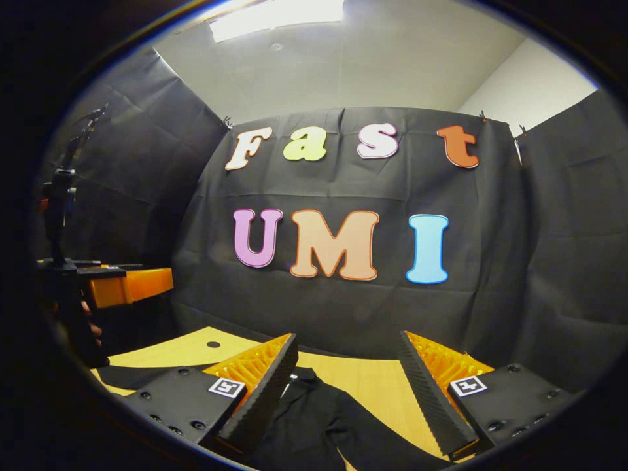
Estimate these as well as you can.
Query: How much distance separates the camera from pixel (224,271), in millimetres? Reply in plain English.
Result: From where the picture was taken, pixel (224,271) is about 1030 mm away.
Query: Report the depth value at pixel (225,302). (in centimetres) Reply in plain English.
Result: The estimated depth of pixel (225,302) from the camera is 98.9 cm.
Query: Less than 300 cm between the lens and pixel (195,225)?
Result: yes
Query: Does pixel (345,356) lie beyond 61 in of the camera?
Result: no
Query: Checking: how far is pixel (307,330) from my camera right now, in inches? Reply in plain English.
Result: Pixel (307,330) is at a depth of 32.9 in.
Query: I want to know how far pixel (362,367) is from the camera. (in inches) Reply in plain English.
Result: Seen from the camera, pixel (362,367) lies at a depth of 22.9 in.
